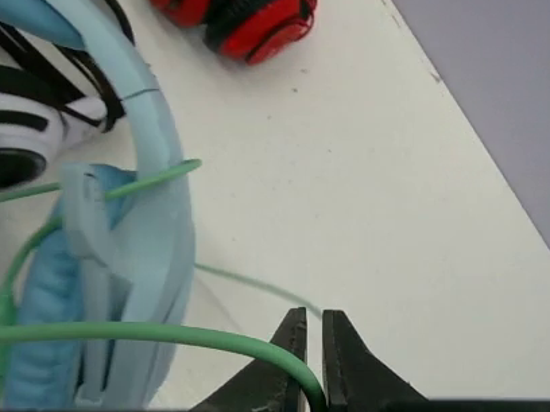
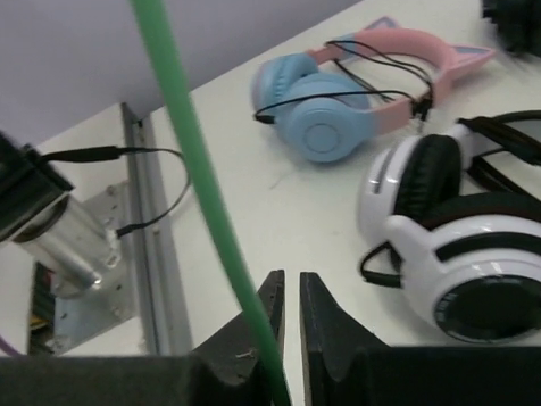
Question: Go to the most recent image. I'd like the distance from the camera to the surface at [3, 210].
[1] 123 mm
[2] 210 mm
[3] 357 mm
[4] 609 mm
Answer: [3]

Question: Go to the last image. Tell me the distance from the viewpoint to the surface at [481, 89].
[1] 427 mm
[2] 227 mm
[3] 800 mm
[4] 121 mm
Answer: [1]

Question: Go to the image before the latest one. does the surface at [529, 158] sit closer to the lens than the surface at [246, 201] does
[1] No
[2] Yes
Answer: [1]

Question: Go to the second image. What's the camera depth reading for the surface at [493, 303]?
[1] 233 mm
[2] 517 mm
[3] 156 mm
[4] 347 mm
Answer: [1]

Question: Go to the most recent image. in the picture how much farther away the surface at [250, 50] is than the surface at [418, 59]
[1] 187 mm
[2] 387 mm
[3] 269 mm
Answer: [1]

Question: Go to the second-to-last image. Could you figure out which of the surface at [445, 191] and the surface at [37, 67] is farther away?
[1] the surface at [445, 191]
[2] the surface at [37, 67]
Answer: [1]

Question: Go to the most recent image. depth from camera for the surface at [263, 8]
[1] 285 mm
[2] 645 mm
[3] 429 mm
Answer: [2]

